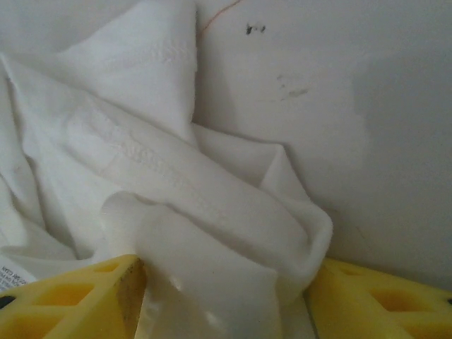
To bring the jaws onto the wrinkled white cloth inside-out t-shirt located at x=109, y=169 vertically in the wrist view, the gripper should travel 25 millimetres up.
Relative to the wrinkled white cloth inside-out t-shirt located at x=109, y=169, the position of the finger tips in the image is lower.
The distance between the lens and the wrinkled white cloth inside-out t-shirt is 106 millimetres.
